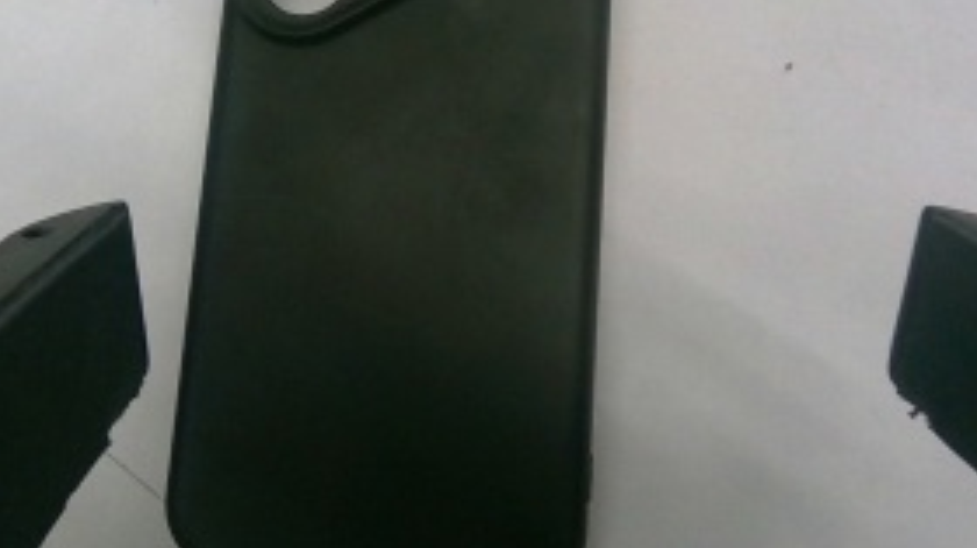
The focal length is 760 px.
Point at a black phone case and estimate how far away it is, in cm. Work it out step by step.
Location: (382, 465)
Edges: (208, 161), (597, 191)
Size in pixels = sqrt((597 - 208)^2 + (191 - 161)^2) = 390 px
Actual size ≈ 7.8 cm
Distance from the camera = focal length * actual size / size in pixels = 760 * 7.8 / 390 = 15.2 cm
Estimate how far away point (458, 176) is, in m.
0.148
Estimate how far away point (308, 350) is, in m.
0.146
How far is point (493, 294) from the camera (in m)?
0.143
